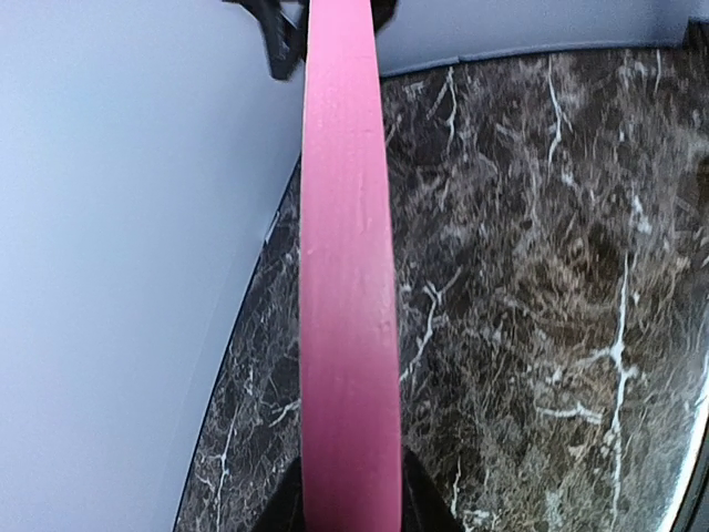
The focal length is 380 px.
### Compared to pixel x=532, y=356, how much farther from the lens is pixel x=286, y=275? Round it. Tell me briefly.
0.28 metres behind.

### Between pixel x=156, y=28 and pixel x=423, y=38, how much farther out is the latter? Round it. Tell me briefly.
Close to 0.09 metres.

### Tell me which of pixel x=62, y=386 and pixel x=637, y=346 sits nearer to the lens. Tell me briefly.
Pixel x=637, y=346.

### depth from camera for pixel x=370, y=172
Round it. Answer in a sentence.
I'd estimate 0.09 metres.

